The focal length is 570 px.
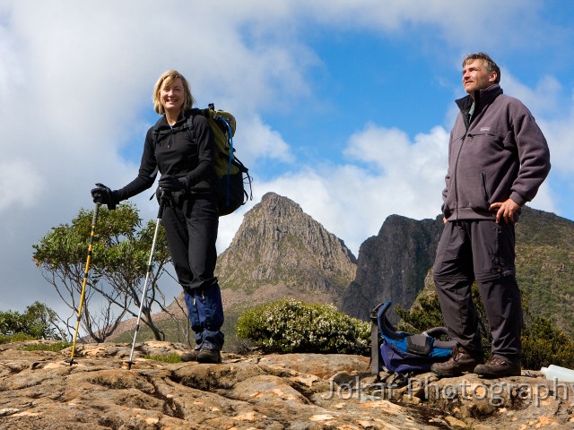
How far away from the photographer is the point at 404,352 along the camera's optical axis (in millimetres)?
6177

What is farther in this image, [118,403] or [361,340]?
[361,340]

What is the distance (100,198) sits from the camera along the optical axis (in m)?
6.16

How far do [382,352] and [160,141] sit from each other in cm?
346

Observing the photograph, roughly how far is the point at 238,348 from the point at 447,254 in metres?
8.82

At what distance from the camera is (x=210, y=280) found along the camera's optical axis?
617 cm

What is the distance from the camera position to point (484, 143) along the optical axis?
5.60 meters

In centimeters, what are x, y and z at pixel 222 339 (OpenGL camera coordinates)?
(-71, -137, -624)

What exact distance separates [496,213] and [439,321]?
14711 mm

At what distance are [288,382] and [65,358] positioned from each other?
274 centimetres

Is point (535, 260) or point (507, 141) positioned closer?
point (507, 141)

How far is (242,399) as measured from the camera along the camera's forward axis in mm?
4968

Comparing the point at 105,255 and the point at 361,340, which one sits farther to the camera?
the point at 105,255

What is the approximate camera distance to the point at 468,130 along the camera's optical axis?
19.2ft

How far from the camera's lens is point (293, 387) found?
554cm

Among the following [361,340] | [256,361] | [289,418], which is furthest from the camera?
[361,340]

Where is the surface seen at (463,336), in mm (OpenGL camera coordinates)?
(1813, -1251, -5852)

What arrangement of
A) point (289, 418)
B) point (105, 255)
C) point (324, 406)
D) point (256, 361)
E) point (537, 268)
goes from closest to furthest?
point (289, 418)
point (324, 406)
point (256, 361)
point (105, 255)
point (537, 268)

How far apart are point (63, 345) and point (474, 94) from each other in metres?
9.35

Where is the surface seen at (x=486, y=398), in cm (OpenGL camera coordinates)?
(183, -168, -521)

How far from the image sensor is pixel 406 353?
6.17m

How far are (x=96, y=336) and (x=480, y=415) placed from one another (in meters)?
15.9

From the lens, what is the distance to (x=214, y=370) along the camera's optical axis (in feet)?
18.2
